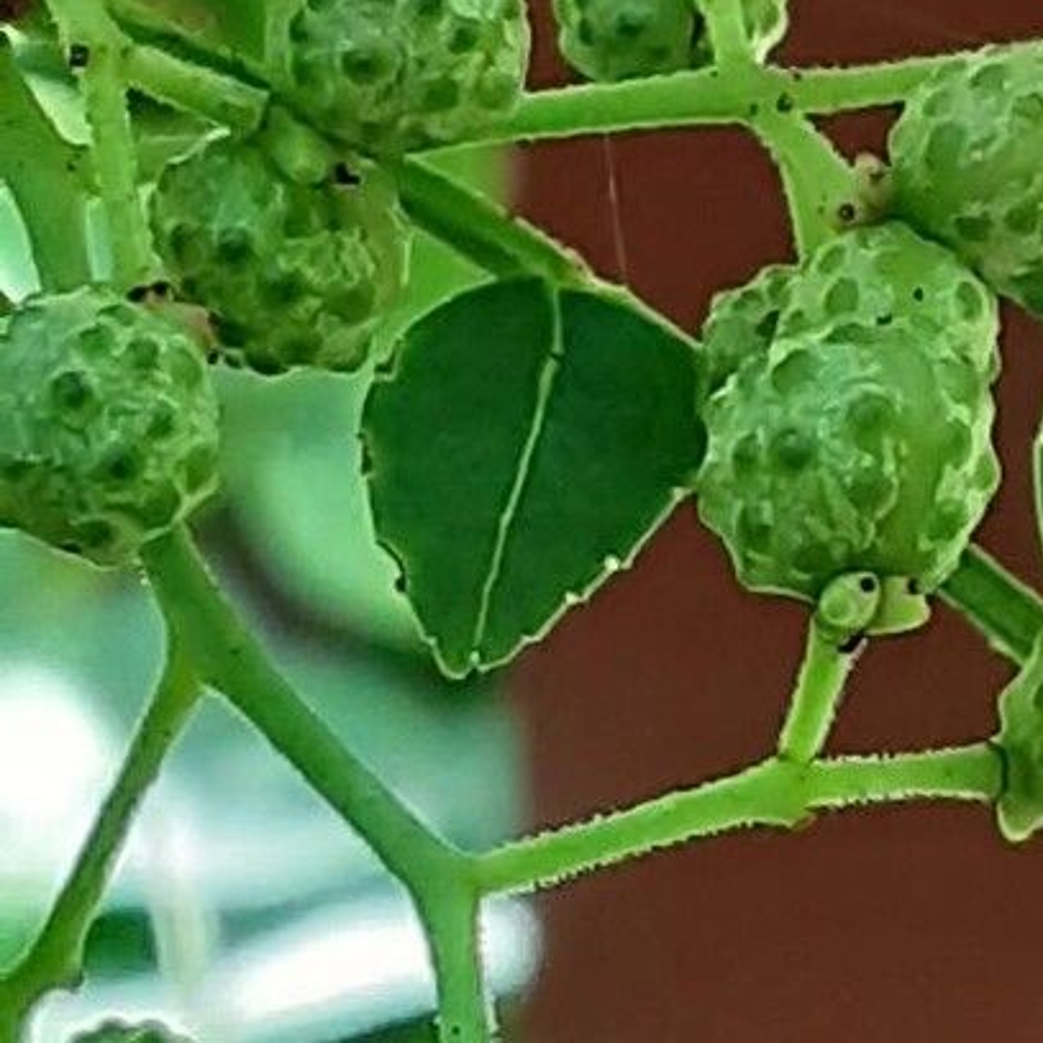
* **which farther the green fruit located at x=846, y=462 vs the green leaf located at x=524, y=459:** green leaf
* **range to the green stem located at x=703, y=85 (millimetres):** 103
* **distance camera to point x=677, y=372 (millimetres):** 111
* **the branching stem located at x=739, y=811 distance to camera (millimetres):** 99
